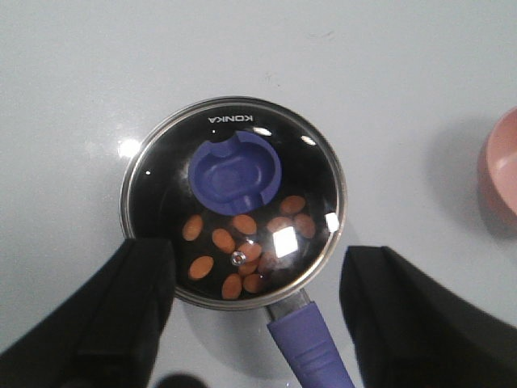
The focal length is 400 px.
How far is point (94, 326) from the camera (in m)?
0.075
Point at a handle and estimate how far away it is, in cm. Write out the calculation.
Pixel: (311, 347)
Edge pixels: (285, 359), (331, 337)
Span in pixels = √((331 - 285)² + (359 - 337)²) = 51 px
True span ≈ 3.5 cm
Depth = focal length × true span / span in pixels = 400 × 3.5 / 51 = 27.5 cm
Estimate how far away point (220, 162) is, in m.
0.266
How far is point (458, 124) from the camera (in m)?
0.436
